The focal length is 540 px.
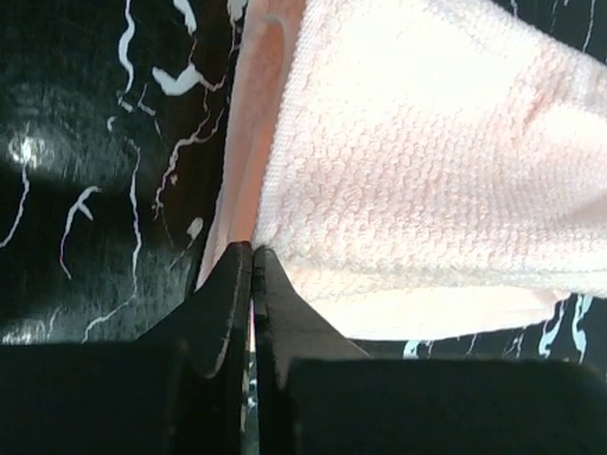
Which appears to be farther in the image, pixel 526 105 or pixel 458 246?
pixel 526 105

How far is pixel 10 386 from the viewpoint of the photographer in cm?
3.2

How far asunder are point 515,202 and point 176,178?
0.131 m

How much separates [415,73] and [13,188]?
13.3 cm

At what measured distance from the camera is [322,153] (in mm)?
164

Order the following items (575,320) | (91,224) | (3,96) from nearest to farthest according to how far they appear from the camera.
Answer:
(3,96) → (91,224) → (575,320)

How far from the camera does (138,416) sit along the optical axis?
0.032 m

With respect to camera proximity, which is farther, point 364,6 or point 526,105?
point 526,105

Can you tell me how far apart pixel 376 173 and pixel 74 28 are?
0.327 feet

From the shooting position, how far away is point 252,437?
95 mm

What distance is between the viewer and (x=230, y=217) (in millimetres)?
172

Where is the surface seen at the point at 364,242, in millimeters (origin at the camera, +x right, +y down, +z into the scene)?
(18, 4, 165)

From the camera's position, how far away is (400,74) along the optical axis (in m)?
0.183

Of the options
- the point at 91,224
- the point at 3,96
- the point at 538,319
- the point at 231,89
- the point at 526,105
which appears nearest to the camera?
the point at 3,96

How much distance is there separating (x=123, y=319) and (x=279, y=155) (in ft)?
0.237

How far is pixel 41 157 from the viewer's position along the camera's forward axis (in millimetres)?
143

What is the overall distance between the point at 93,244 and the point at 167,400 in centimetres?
13.4

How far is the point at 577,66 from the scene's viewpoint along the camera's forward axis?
0.844ft

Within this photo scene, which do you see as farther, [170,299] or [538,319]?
[538,319]

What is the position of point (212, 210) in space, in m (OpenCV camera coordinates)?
(-0.031, -0.006, 0.181)

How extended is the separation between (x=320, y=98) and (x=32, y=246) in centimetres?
9.4

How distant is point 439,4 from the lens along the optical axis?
185 millimetres

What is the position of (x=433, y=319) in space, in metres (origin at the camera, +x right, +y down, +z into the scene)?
(0.057, 0.040, 0.247)
